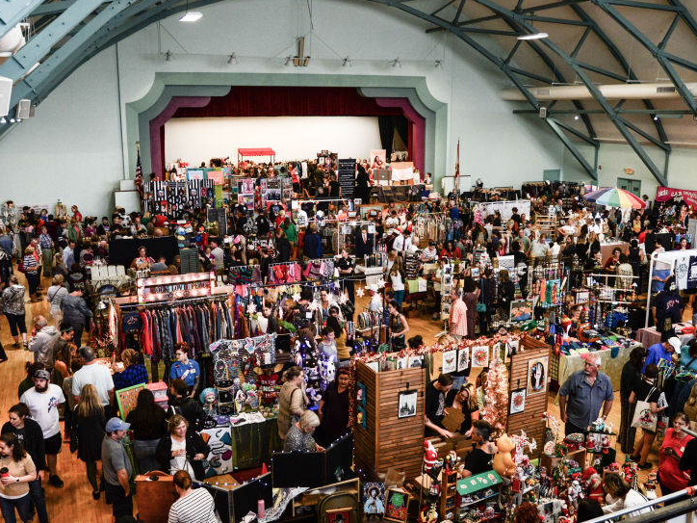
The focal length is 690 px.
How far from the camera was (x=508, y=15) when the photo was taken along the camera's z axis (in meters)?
17.3

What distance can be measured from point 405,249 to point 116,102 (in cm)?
924

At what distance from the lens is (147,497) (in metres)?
5.37

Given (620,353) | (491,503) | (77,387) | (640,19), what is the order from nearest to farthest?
(491,503) < (77,387) < (620,353) < (640,19)

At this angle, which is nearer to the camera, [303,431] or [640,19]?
[303,431]

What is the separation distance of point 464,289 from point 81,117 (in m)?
11.6

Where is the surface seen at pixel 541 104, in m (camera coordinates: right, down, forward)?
(6.01, -4.88, 21.37)

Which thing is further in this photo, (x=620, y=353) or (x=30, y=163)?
(x=30, y=163)

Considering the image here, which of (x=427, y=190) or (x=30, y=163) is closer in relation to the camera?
(x=30, y=163)

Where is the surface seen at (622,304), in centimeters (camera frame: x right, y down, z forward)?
(382, 61, 952)

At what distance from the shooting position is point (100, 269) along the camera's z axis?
10416 mm

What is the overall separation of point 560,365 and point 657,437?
1361 mm

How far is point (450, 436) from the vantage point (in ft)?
20.6

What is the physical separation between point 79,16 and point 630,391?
630 cm

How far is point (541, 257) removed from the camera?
1261 centimetres

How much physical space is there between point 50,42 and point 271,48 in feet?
43.2

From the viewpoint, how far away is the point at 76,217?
646 inches

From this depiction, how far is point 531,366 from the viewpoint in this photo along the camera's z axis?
6640mm

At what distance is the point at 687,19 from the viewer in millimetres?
14622

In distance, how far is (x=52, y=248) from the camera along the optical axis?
43.9 feet

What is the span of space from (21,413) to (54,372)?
5.17ft

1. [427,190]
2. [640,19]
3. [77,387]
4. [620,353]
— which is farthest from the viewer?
[427,190]

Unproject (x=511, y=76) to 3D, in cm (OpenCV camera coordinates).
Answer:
(492, -557, 2074)
